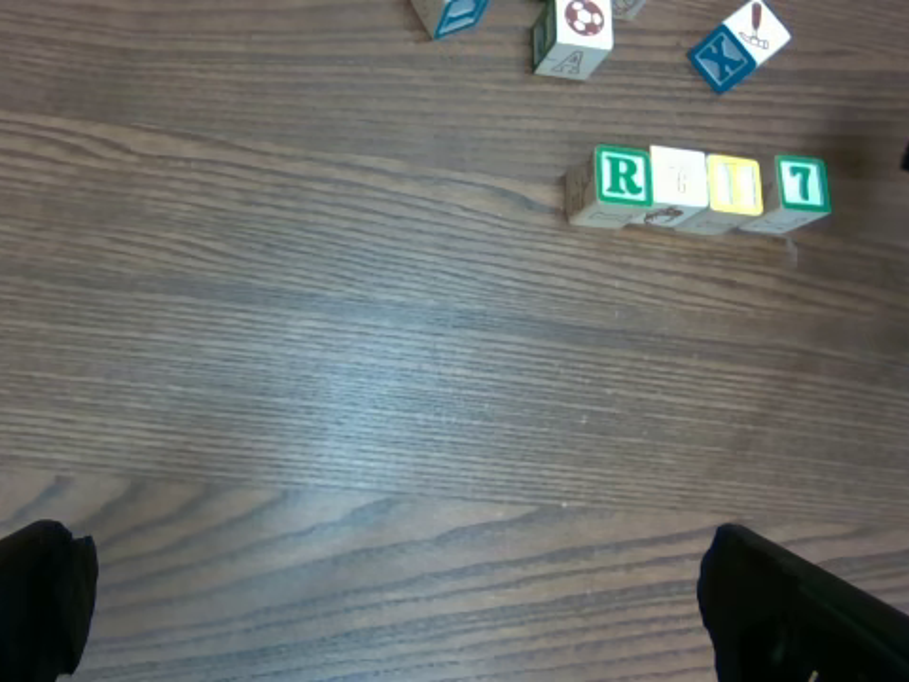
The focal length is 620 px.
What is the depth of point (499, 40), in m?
0.33
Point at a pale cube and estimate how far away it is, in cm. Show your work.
Pixel: (677, 180)
Edge pixels: (668, 226), (680, 149)
Apparent size = √((680 - 668)² + (226 - 149)²) = 78 px
True size ≈ 3.8 cm
Depth = focal length · true size / apparent size = 620 · 3.8 / 78 = 30.2 cm
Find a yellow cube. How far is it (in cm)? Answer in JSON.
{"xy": [733, 182], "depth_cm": 30.5}
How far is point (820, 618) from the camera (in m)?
0.07
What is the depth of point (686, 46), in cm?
35.3
